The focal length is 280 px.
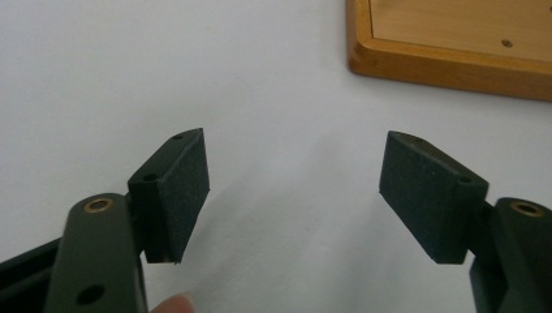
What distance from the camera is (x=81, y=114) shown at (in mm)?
140

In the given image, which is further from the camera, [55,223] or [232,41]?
[232,41]

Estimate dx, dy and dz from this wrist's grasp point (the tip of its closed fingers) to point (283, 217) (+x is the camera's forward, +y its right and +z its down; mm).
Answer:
(15, -2, 31)

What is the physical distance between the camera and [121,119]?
140mm

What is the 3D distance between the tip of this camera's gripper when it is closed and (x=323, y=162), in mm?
36

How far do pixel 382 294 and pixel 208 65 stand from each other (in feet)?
0.470

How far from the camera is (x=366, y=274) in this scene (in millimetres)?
113

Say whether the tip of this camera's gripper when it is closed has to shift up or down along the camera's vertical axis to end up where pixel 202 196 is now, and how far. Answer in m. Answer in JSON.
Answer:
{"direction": "down", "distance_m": 0.018}

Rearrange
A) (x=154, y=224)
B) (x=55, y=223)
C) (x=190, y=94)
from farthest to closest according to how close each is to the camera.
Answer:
1. (x=190, y=94)
2. (x=55, y=223)
3. (x=154, y=224)

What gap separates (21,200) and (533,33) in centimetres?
27.7

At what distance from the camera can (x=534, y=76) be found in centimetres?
15.4

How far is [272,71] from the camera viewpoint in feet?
0.541

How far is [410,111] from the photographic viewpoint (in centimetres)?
15.8

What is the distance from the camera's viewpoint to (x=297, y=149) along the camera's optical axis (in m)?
0.140

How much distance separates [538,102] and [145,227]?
0.726ft

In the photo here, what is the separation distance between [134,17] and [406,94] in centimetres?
17.4

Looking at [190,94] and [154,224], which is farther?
[190,94]

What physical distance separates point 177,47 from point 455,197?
16.1cm

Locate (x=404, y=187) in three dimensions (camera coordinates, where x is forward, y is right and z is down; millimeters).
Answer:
(93, 42, 10)

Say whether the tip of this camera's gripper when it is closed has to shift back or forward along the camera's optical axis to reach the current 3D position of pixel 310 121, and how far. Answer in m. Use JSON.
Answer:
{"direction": "forward", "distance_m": 0.041}

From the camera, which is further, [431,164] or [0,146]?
[0,146]

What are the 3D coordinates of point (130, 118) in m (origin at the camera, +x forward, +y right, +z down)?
(0.141, -0.073, -0.019)

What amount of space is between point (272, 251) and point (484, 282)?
0.071m

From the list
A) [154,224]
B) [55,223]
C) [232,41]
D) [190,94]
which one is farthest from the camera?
[232,41]

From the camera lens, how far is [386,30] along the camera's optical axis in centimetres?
15.7

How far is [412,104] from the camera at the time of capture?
16.0cm

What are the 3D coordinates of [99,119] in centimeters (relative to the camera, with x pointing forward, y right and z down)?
(13.9, -8.8, -1.9)
